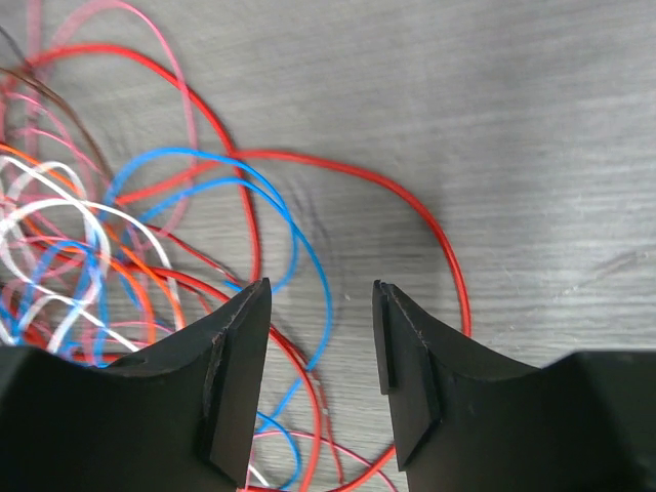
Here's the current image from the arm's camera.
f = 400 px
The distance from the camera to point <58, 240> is 0.204 meters.
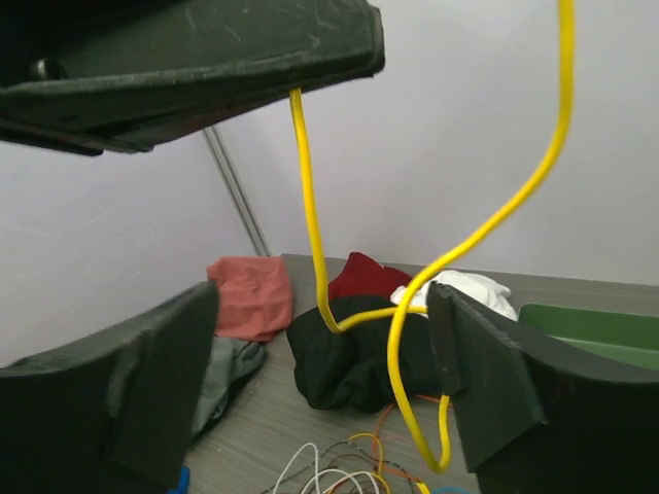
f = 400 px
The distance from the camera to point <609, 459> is 0.059 meters.
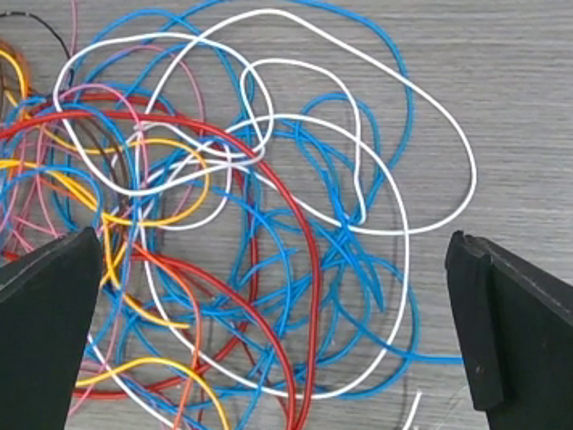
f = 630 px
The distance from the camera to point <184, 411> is 0.299 meters.
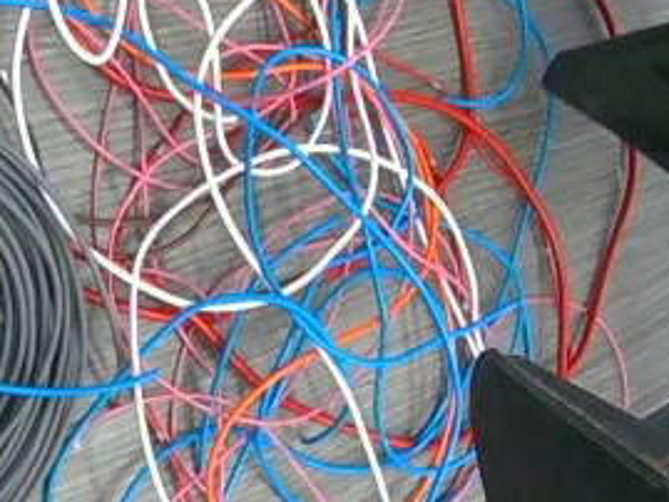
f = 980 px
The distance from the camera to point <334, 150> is 0.267 meters.
